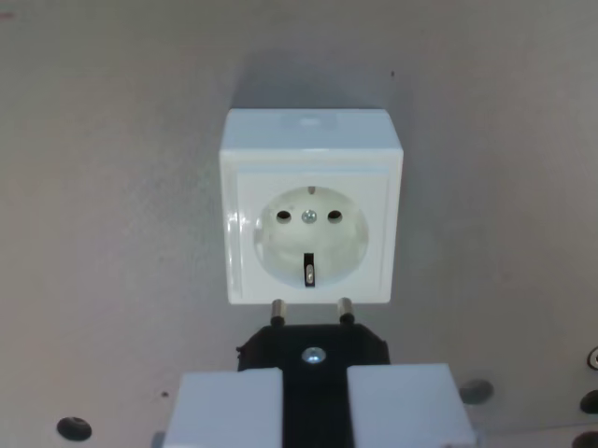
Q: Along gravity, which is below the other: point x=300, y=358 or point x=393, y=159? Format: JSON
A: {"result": "point x=393, y=159"}
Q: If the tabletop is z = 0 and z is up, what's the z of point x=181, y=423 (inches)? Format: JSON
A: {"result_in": 5.9}
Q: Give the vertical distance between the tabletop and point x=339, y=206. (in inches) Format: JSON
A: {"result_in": 1.4}
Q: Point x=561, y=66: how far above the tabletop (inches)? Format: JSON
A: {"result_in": 0.0}
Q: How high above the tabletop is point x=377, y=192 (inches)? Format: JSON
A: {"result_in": 1.9}
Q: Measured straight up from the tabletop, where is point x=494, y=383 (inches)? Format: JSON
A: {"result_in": 0.0}
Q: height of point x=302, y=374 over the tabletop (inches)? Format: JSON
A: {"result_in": 5.3}
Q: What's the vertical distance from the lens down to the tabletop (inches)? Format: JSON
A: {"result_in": 8.8}
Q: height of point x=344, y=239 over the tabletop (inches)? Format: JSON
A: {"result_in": 1.5}
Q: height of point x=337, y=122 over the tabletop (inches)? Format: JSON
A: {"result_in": 0.7}
